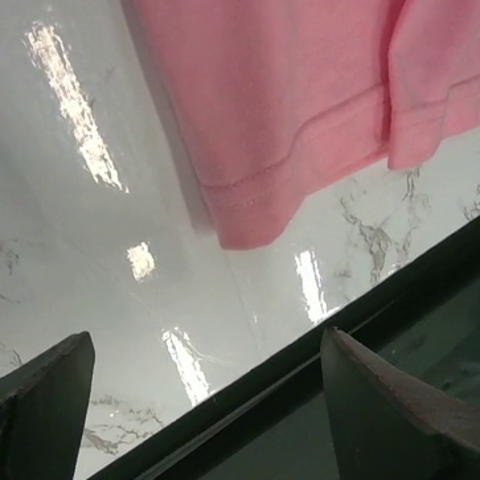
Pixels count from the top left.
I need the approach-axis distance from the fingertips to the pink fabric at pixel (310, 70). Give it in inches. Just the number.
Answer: 3.5
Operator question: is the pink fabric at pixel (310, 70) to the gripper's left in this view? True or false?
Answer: False
